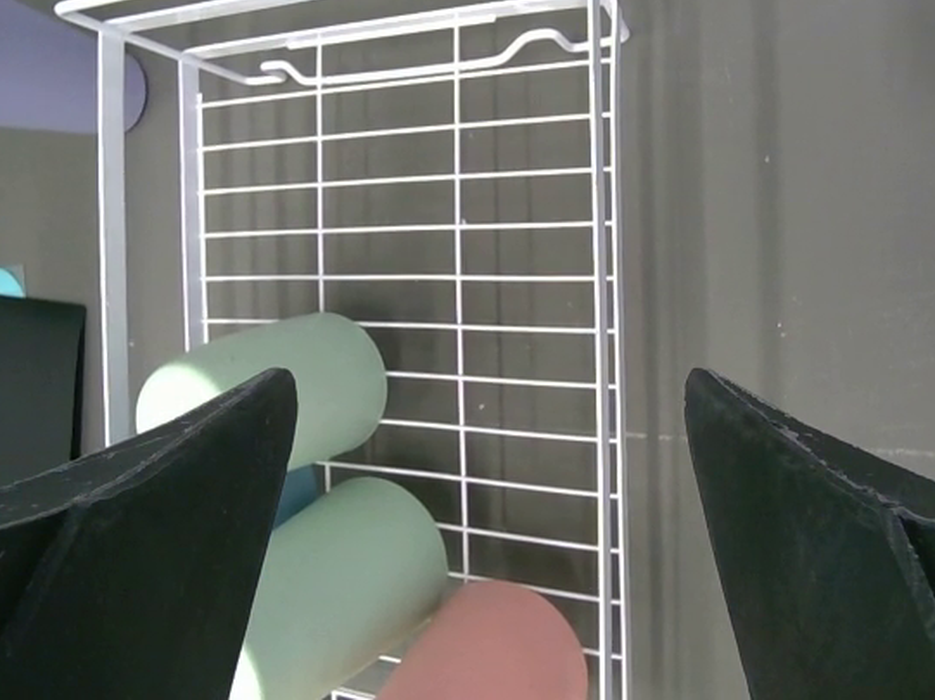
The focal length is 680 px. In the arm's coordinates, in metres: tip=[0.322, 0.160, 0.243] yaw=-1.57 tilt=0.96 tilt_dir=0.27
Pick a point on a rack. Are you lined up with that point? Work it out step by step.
Rack: at (597, 130)
Where the gripper would land, going straight down: (608, 354)
Error right in the image ≈ -0.003 m
Error up in the image ≈ 0.088 m
Image right, in the arm's axes = (cos(yaw), sin(yaw)) = (cos(-1.57), sin(-1.57)) = (0.001, -1.000)
Image up, in the arm's axes = (-sin(yaw), cos(yaw)) = (1.000, 0.001)
Move = error right × image right + error up × image up = -0.003 × (0.001, -1.000) + 0.088 × (1.000, 0.001) = (0.088, 0.003) m
New position = tip + move = (0.322, 0.160) + (0.088, 0.003) = (0.410, 0.163) m
Distance to move = √(0.088² + 0.003²) = 0.088 m
Lined up (within 0.02 m)? 0.088 ≥ 0.02, so no
